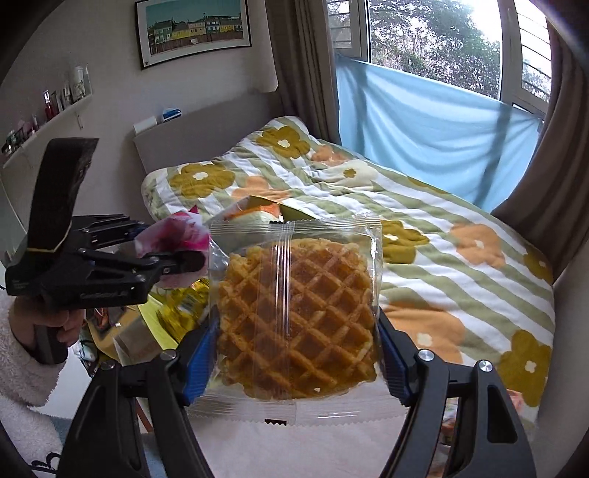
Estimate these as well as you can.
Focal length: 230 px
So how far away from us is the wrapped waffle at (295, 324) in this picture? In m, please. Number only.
0.093
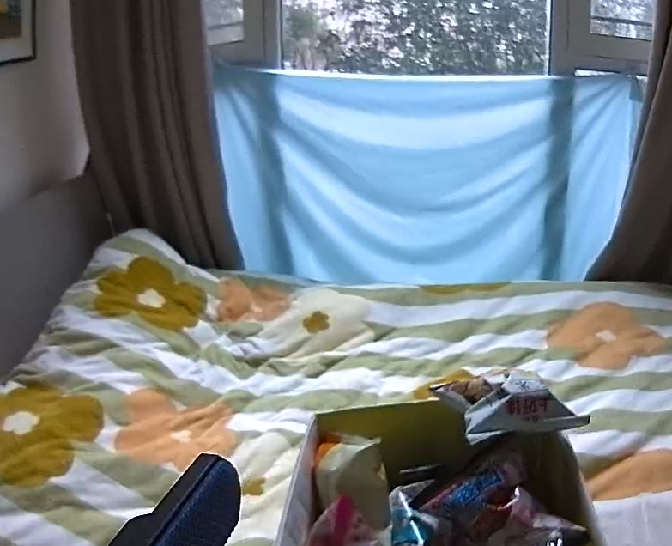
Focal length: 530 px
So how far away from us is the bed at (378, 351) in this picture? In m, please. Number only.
1.254
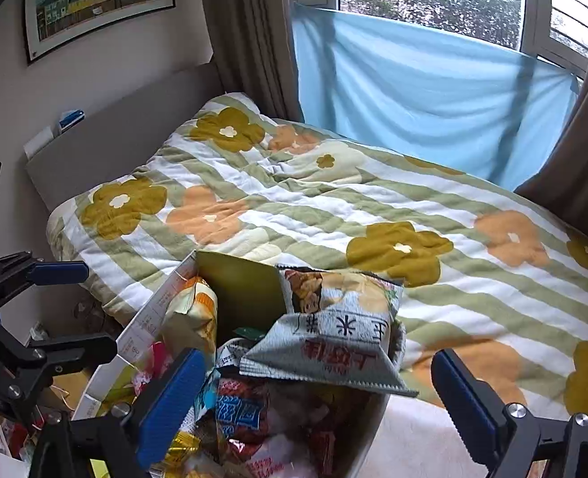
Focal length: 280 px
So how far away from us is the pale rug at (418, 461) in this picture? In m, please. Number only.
0.206
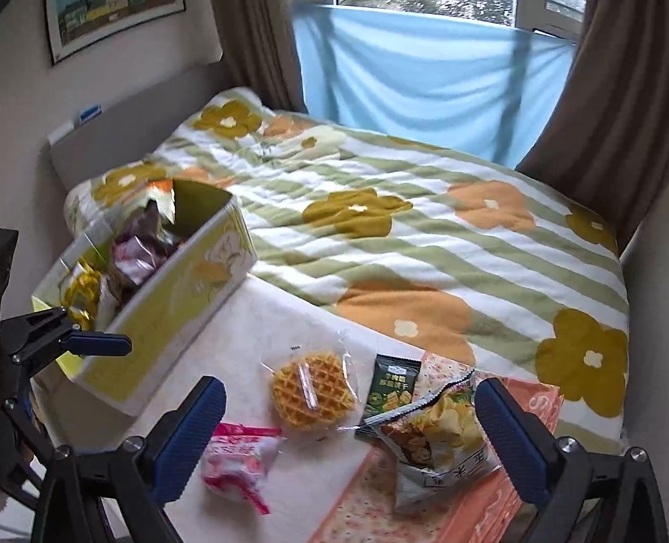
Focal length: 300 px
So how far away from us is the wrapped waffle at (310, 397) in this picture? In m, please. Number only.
0.271
